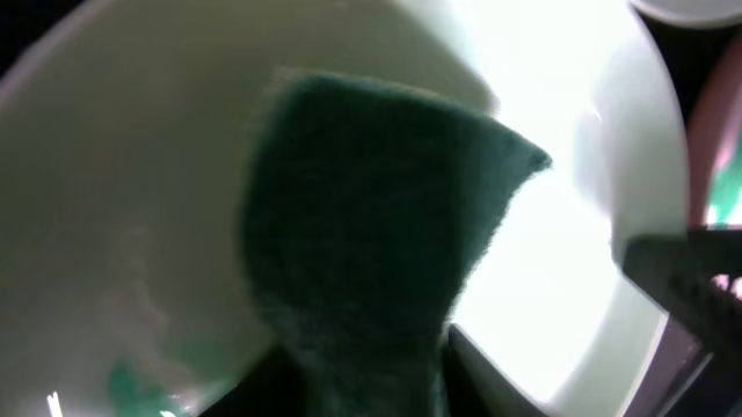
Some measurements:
- Which horizontal and vertical shift centers the end effector on the green sponge near (x=371, y=220)? Measure in metres. Count right and up as positive.
= [0.000, 0.032]
- how far in front of the tool tip is the green sponge near (x=371, y=220), along the approach
Measure in metres.
= 0.006
